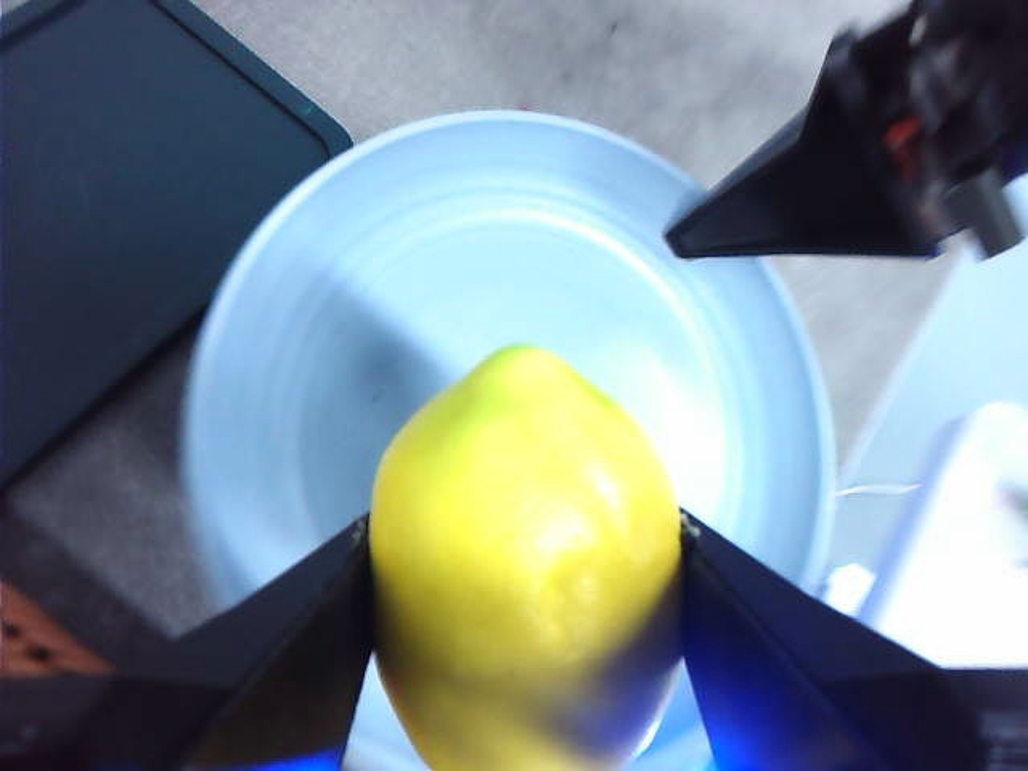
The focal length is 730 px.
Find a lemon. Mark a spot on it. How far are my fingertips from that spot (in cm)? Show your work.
Where the fingertips would meet: pixel (531, 561), depth ~ 12.3 cm
Lemon: pixel (522, 617), depth ~ 10.2 cm
Forward = object depth - fingertip depth = 10.2 - 12.3 = -2.1 cm
Right of the fingertips ~ -0.1 cm
Down from the fingertips ~ 0.3 cm
Straight-line distance = sqrt(forward**2 + right**2 + down**2) = sqrt((-2.1)**2 + (-0.1)**2 + 0.3**2) = 2.1 cm
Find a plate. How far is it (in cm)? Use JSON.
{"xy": [484, 273], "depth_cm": 25.4}
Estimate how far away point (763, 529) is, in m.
0.268
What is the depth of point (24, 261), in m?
0.305
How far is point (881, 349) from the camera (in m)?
0.406
